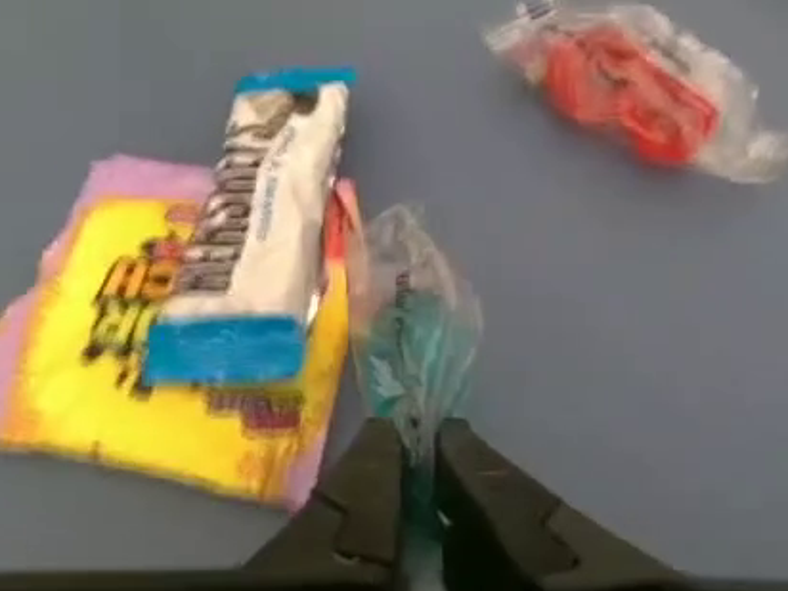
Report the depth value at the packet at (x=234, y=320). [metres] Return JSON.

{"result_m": 0.120}

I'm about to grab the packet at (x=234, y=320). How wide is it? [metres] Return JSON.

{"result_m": 0.028}

